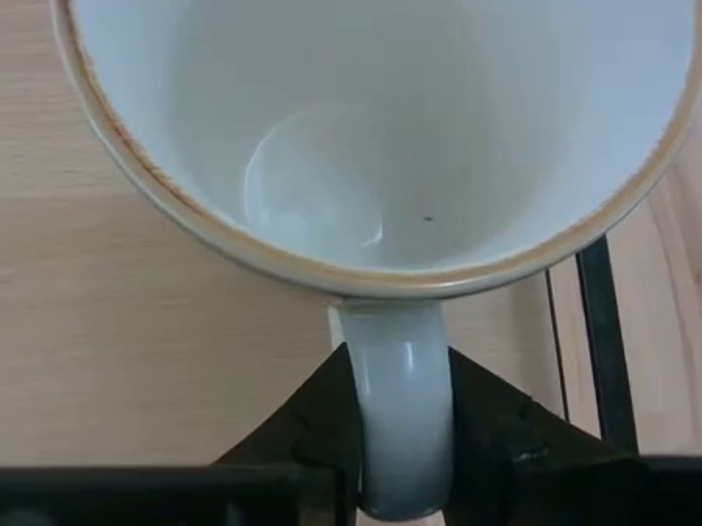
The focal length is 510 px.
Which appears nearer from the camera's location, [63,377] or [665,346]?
[63,377]

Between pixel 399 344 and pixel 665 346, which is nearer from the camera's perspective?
pixel 399 344

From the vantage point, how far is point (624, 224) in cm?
36.6

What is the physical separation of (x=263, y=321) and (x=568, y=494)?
0.141 metres

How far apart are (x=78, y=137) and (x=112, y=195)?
26 millimetres

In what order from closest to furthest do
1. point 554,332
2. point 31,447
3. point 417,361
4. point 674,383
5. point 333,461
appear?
point 333,461 < point 417,361 < point 31,447 < point 554,332 < point 674,383

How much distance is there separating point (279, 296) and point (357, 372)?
10.3 centimetres

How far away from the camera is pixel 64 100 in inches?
7.28

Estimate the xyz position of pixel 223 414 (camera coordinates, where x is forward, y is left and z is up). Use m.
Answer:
(0.170, 0.044, -0.052)

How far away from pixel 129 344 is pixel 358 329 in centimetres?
11.9

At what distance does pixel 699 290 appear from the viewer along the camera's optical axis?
0.362m

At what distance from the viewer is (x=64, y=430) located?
0.162 meters

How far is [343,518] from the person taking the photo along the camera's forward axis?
62 mm

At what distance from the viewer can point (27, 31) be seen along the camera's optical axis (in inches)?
7.45

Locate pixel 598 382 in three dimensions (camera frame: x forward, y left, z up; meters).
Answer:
(0.155, -0.075, -0.036)

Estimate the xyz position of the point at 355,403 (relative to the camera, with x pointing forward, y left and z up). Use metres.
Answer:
(0.077, -0.001, -0.021)

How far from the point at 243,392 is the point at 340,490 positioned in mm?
120

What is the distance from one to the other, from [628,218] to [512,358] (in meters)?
0.240

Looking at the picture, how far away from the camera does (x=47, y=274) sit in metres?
0.171

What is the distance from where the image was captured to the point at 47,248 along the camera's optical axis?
17.3 centimetres

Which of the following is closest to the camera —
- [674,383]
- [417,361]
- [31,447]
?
[417,361]

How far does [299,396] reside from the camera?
3.02 inches

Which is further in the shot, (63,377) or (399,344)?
(63,377)
